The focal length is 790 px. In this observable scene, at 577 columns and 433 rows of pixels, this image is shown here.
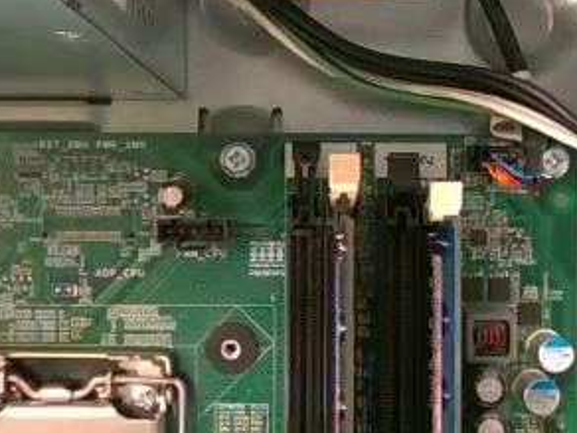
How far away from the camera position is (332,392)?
166mm

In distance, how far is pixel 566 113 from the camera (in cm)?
17.0

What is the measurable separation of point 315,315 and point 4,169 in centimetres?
7.9

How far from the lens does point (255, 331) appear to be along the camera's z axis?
18.0 centimetres

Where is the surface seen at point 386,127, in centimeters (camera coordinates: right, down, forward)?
(2.3, -2.1, 18.7)

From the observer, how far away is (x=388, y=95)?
0.187m

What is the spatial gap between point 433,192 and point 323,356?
4.1 centimetres

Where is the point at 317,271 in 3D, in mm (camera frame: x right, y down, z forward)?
(6, 12, 165)

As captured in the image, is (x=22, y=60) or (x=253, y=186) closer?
(x=22, y=60)

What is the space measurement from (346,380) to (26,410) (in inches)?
2.86

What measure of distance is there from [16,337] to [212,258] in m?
0.048

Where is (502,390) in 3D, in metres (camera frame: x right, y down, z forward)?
(0.046, 0.038, 0.170)

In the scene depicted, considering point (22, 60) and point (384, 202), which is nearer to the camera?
point (22, 60)

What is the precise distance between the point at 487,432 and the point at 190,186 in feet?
0.278

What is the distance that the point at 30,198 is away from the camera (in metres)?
0.181

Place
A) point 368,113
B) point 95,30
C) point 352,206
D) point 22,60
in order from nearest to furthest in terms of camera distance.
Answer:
1. point 95,30
2. point 22,60
3. point 352,206
4. point 368,113

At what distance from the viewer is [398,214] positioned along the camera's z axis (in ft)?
0.548

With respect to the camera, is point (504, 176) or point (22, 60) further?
point (504, 176)

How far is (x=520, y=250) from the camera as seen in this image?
18.0 centimetres

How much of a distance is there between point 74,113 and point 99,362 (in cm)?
5.8

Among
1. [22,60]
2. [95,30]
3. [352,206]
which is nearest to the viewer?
[95,30]

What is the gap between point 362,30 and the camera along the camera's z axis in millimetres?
186

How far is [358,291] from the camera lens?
0.558 feet
